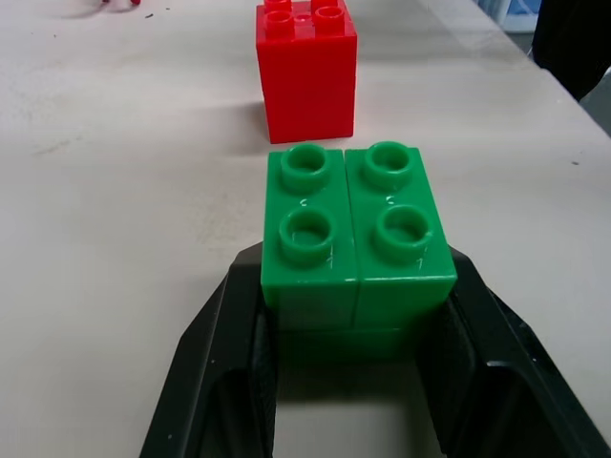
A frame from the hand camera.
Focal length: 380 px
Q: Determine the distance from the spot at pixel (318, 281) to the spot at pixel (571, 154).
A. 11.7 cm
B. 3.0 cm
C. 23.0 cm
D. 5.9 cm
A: A.
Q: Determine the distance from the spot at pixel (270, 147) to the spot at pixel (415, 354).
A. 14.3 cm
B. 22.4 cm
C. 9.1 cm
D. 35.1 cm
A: C.
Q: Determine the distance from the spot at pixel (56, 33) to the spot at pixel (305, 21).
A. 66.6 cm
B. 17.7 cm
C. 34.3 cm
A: B.
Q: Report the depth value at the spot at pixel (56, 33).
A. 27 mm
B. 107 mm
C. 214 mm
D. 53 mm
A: C.
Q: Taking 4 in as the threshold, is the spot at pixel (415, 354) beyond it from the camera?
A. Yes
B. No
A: B.
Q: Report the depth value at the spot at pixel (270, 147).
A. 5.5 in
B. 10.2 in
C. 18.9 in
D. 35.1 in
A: A.
